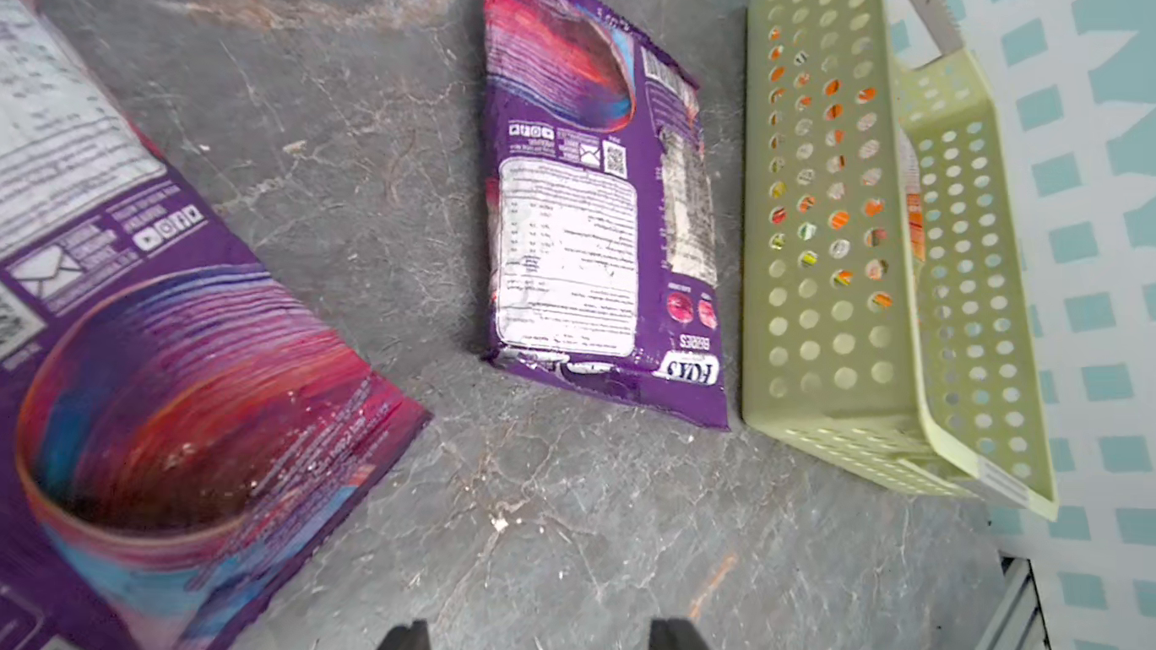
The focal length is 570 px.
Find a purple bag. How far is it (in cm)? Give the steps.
Position in the image: (603, 302)
Edge pixels: (601, 3), (609, 399)
Size in pixels = sqrt((609 - 601)^2 + (399 - 3)^2) = 396 px
Physical size ≈ 15.6 cm
Depth = focal length * physical size / size in pixels = 570 * 15.6 / 396 = 22.5 cm
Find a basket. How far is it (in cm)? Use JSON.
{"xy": [890, 376], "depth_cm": 23.5}
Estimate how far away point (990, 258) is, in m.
0.394
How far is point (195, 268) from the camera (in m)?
0.125
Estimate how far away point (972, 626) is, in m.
0.435
